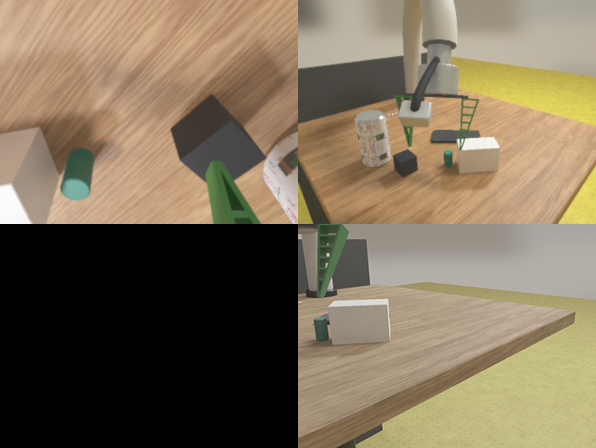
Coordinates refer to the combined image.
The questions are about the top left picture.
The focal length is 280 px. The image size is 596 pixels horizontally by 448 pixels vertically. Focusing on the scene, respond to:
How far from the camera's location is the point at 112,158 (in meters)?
0.218

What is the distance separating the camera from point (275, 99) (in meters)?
0.207

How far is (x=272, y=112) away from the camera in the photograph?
8.32 inches

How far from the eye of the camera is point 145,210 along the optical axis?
9.68 inches

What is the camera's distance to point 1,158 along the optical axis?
16.8 centimetres

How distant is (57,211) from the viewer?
0.780ft

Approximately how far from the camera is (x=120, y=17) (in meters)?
0.171

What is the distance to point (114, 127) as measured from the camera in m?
0.205

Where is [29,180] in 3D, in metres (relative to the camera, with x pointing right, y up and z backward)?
(-0.074, -0.042, -0.166)
